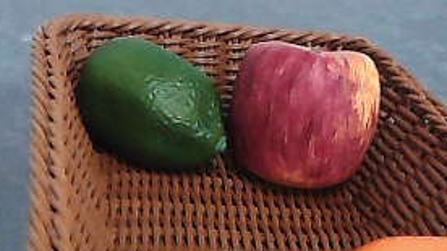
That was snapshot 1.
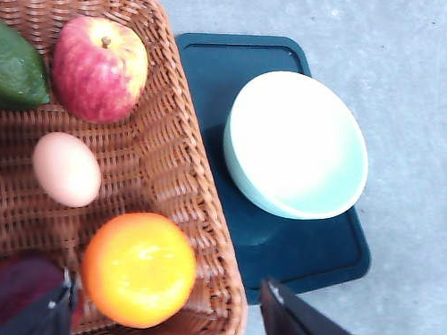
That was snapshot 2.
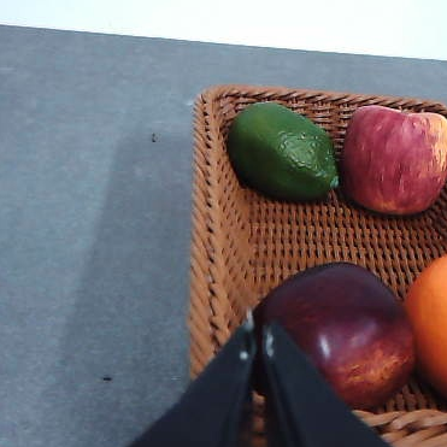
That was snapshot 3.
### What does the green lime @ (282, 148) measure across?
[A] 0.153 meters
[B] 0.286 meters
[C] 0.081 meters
C

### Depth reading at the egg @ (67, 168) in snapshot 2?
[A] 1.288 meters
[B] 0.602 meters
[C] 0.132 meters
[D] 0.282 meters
D

